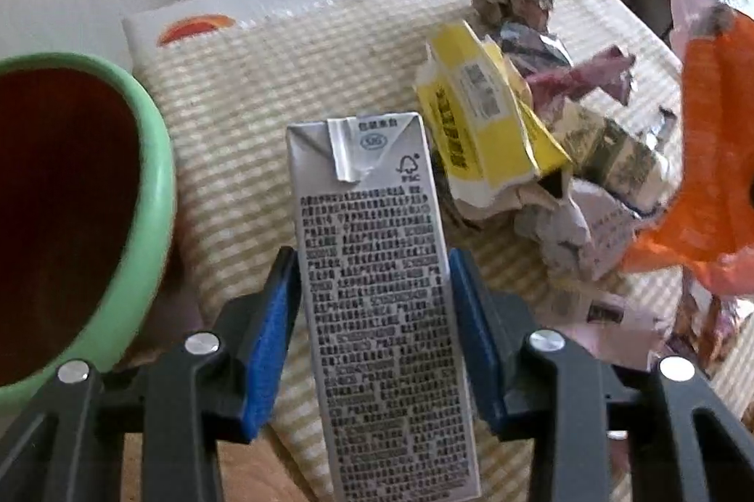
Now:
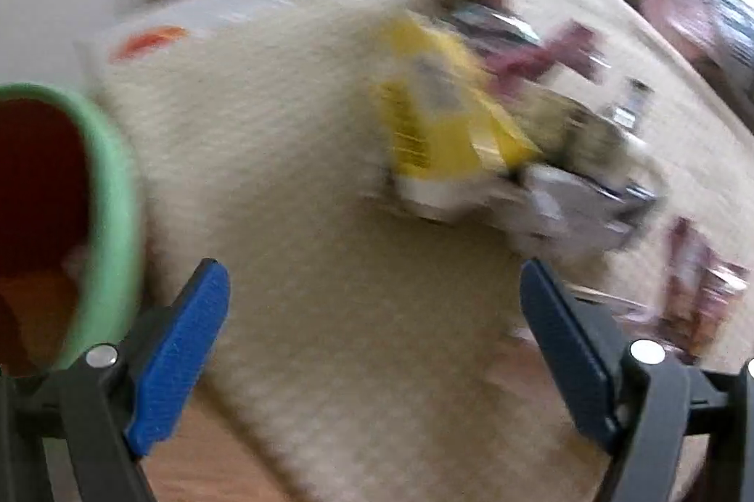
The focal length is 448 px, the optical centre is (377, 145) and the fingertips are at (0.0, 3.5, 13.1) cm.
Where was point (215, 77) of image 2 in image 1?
[258, 67]
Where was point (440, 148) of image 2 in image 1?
[481, 152]
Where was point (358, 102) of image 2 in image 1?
[398, 103]
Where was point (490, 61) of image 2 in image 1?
[526, 77]
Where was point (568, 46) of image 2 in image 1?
[602, 69]
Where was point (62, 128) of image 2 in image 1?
[105, 100]
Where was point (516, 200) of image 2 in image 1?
[550, 208]
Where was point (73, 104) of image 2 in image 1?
[119, 78]
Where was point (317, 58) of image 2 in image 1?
[359, 57]
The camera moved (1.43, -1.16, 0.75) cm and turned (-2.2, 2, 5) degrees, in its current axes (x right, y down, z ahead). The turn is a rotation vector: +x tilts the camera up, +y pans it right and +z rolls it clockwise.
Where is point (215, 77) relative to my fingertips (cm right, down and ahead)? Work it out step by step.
Same point in image 1: (258, 67)
Lens distortion: too large to triangulate
Depth ≈ 29.8 cm
Right of the camera ≈ -11.4 cm
Down from the camera ≈ -4.7 cm
Offset = (right, down, depth) - fingertips = (-11.4, -4.7, 29.8) - (0.0, 3.5, 13.1) = (-11.4, -8.2, 16.7) cm
If I closed now, would that point be between the fingertips? no
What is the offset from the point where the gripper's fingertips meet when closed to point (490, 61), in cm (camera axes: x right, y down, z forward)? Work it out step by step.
Same point in image 1: (526, 77)
Lens distortion: too large to triangulate
Depth ≈ 31.2 cm
Right of the camera ≈ 8.2 cm
Down from the camera ≈ -6.1 cm
Offset = (right, down, depth) - fingertips = (8.2, -6.1, 31.2) - (0.0, 3.5, 13.1) = (8.2, -9.6, 18.1) cm
If I closed now, would that point be between the fingertips? no
